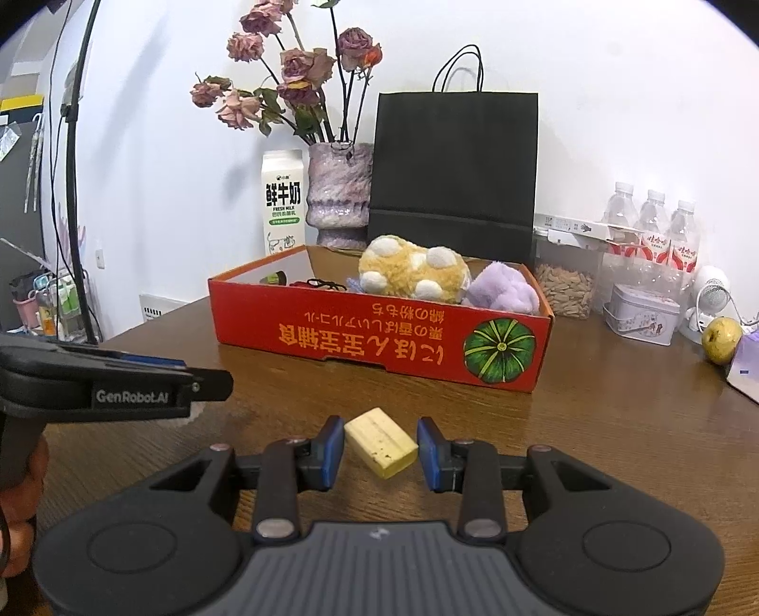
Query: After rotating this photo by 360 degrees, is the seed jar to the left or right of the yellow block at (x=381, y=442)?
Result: right
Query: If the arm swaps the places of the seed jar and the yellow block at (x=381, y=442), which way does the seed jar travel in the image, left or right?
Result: left
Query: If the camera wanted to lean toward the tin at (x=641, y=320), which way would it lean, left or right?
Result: right
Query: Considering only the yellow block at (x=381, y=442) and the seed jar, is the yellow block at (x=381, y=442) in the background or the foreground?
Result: the foreground
